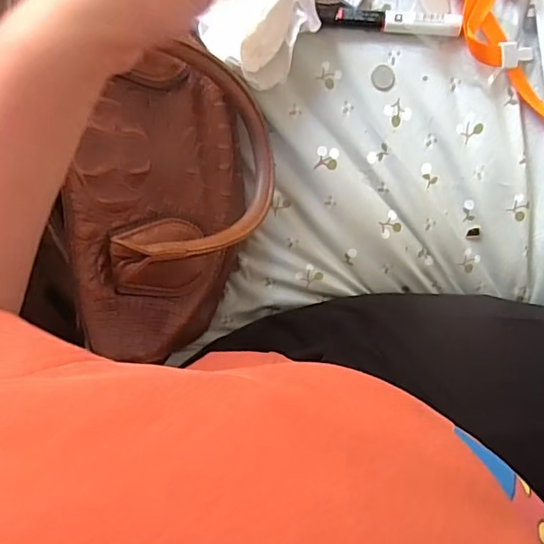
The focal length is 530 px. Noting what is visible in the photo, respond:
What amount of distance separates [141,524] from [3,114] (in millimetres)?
208

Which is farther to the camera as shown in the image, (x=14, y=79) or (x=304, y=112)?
(x=304, y=112)

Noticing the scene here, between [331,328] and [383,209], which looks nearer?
[331,328]

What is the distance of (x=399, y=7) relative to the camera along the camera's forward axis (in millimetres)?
459

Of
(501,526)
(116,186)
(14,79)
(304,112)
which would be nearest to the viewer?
(501,526)

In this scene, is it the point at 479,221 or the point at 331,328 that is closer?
the point at 331,328

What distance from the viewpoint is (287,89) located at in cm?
47.0

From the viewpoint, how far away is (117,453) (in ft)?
0.511

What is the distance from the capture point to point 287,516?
0.156m

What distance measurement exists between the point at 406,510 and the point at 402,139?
1.177ft

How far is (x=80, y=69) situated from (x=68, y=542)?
0.225 meters

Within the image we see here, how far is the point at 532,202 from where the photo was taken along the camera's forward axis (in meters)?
0.465

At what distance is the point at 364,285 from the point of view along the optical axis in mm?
511

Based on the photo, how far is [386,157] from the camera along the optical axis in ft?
1.547

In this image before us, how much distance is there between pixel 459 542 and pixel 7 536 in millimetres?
147

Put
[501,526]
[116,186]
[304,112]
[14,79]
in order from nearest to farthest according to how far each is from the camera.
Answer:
[501,526]
[14,79]
[116,186]
[304,112]

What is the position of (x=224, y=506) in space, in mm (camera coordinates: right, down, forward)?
(-14, 68, 150)

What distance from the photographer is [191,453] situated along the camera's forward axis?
160mm

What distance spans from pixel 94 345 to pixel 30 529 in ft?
0.815

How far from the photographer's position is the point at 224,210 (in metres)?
0.453

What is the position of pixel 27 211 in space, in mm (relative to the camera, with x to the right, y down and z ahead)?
(-129, -31, 297)

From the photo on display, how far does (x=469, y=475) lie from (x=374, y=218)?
0.314 m

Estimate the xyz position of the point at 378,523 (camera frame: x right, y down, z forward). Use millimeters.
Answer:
(36, 85, 169)
